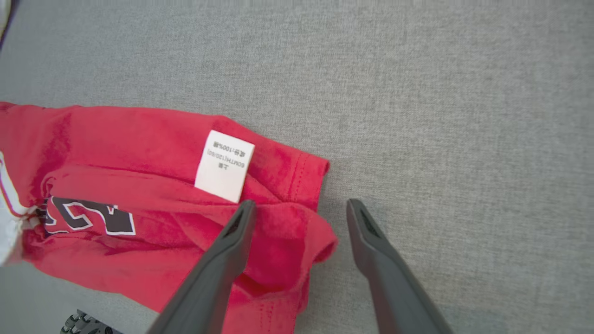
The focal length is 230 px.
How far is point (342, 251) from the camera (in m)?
0.13
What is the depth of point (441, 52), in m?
0.12
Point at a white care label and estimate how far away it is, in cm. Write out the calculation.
Pixel: (228, 152)
Endpoints: (215, 195), (232, 137)
Size in pixels = √((232 - 215)² + (195 - 137)²) = 60 px
Actual size ≈ 3.2 cm
Distance from the camera = focal length · actual size / size in pixels = 230 · 3.2 / 60 = 12.3 cm
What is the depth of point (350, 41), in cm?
13.5
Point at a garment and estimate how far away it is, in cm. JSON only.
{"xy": [102, 160], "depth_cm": 16.1}
